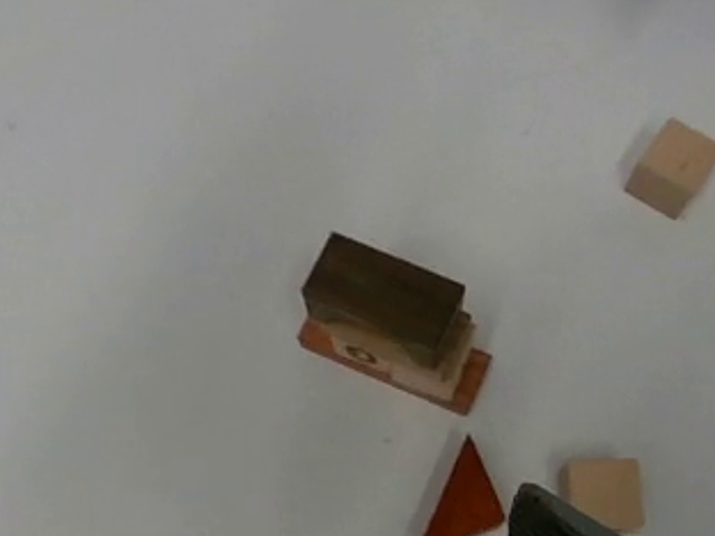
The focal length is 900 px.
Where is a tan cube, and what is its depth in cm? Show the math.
Position in the image: (681, 156)
Edges: (651, 207), (695, 132)
Span in pixels = sqrt((695 - 651)^2 + (207 - 132)^2) = 87 px
Real span ≈ 3.9 cm
Distance from the camera = focal length * real span / span in pixels = 900 * 3.9 / 87 = 40.3 cm
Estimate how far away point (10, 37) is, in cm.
52.1
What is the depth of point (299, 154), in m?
0.477
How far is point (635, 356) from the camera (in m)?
0.425
